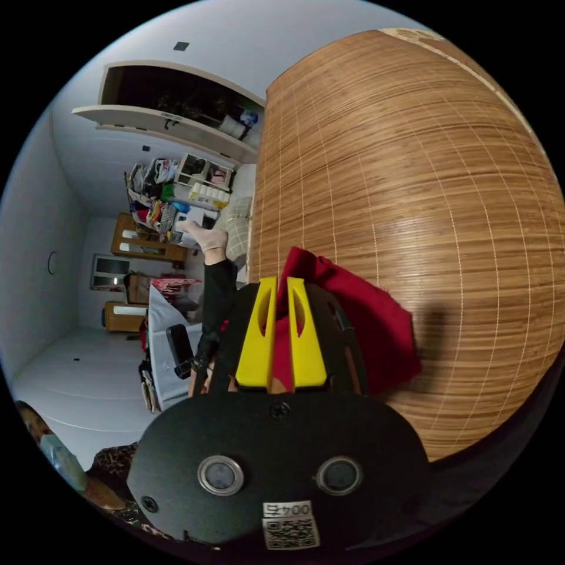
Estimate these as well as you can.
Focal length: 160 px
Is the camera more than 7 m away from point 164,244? nope
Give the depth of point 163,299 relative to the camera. 110.4 cm
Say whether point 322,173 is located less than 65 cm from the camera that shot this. yep
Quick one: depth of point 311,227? 32.0 cm
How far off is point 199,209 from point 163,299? 170.5 cm
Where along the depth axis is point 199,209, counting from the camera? 217.1 cm
